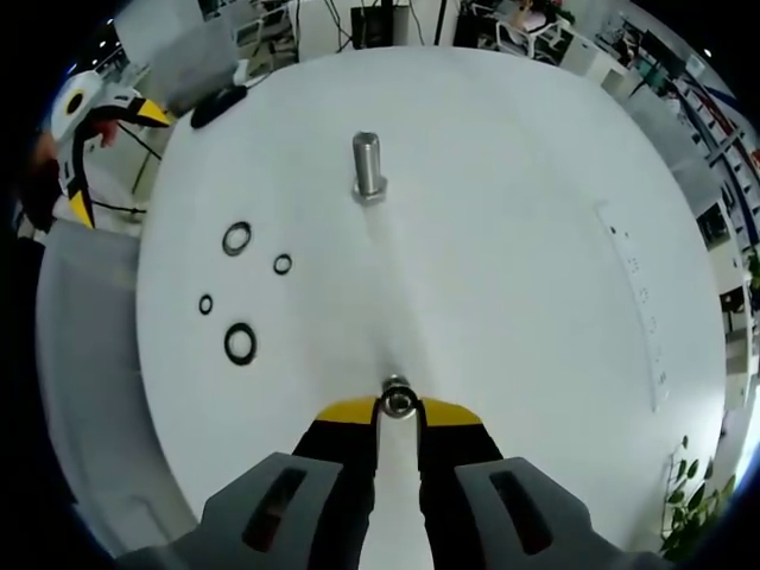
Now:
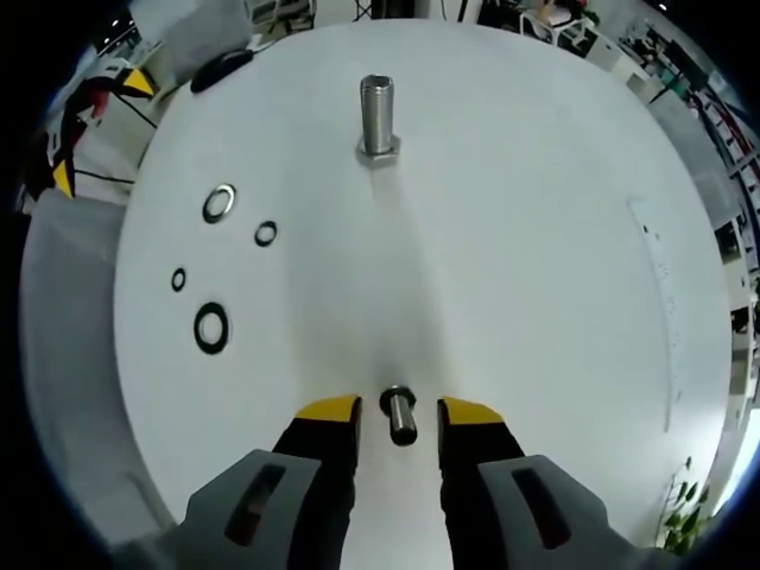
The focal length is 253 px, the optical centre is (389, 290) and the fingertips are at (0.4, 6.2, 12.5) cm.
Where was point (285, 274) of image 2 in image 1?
[300, 299]
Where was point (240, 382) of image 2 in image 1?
[268, 389]
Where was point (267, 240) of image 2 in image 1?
[284, 270]
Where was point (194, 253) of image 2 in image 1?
[217, 281]
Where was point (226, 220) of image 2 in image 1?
[245, 252]
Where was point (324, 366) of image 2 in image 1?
[338, 374]
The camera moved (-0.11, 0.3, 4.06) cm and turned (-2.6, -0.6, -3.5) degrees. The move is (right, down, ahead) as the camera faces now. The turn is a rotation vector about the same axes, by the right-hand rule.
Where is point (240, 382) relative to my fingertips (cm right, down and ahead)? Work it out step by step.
In image 1: (268, 389)
Lens distortion: too large to triangulate
Depth ≈ 13.3 cm
Right of the camera ≈ -9.5 cm
Down from the camera ≈ 5.9 cm
Offset = (right, down, depth) - fingertips = (-9.5, 5.9, 13.3) - (0.4, 6.2, 12.5) = (-9.9, -0.3, 0.8) cm
Between the fingers? no
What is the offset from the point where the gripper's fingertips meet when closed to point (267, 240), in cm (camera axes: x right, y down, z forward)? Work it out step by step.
In image 1: (284, 270)
Lens distortion: too large to triangulate
Depth ≈ 15.2 cm
Right of the camera ≈ -8.1 cm
Down from the camera ≈ -3.3 cm
Offset = (right, down, depth) - fingertips = (-8.1, -3.3, 15.2) - (0.4, 6.2, 12.5) = (-8.5, -9.5, 2.7) cm
Between the fingers? no
